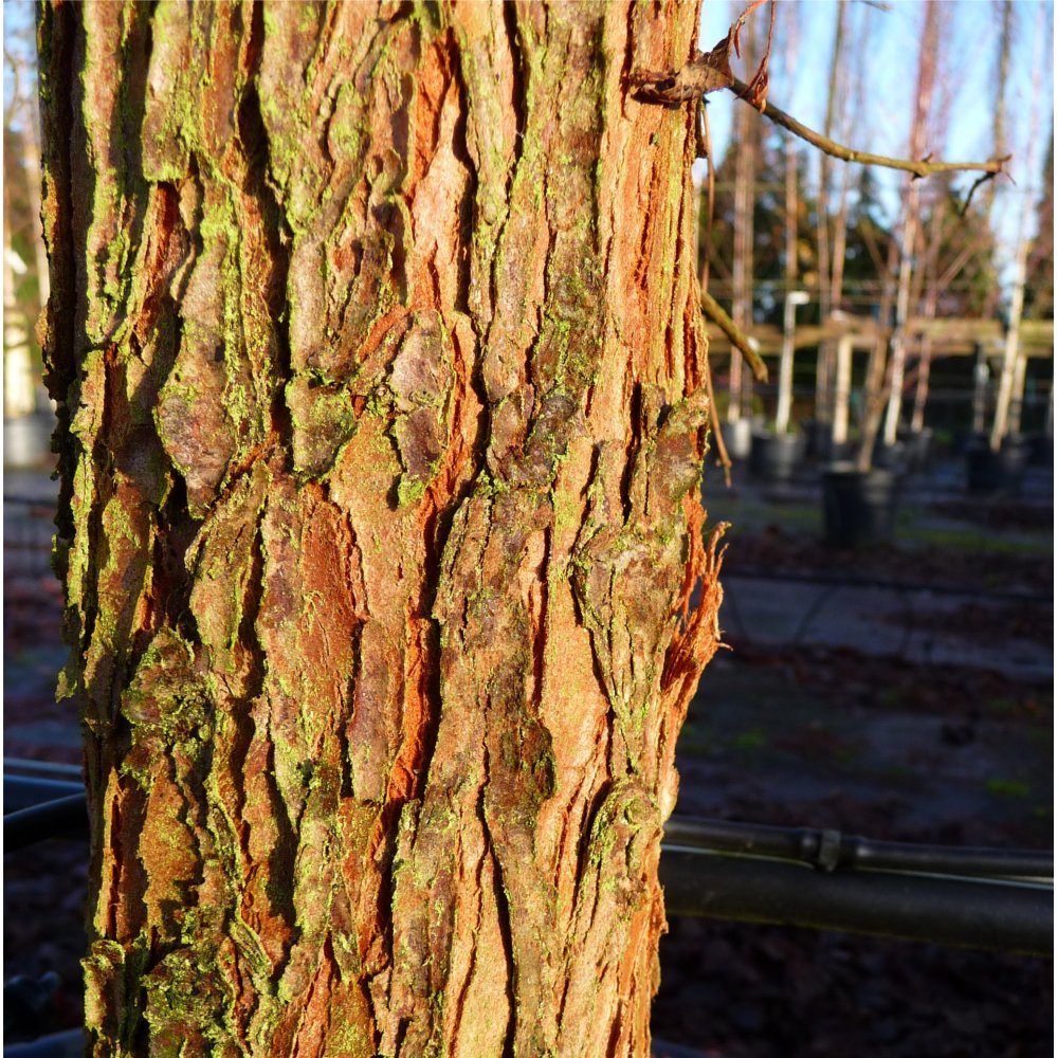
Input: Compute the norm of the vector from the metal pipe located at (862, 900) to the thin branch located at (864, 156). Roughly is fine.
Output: ~424 millimeters
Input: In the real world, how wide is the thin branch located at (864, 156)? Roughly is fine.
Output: ~6 millimeters
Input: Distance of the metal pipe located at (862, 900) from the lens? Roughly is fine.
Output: ~954 millimeters
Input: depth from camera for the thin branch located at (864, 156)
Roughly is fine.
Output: ~903 millimeters
